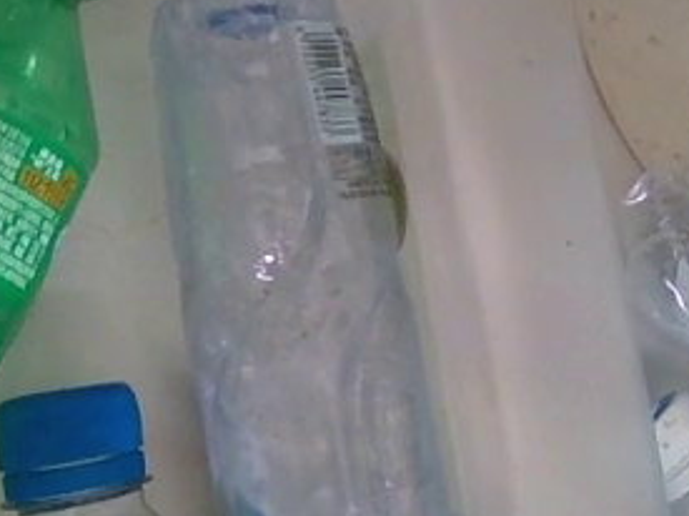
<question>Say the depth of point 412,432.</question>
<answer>Approximately 235 mm.</answer>
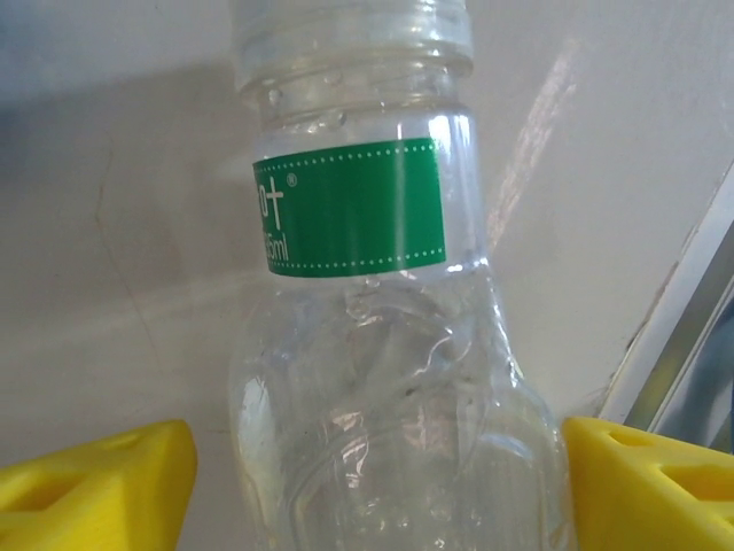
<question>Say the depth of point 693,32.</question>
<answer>Approximately 109 mm.</answer>
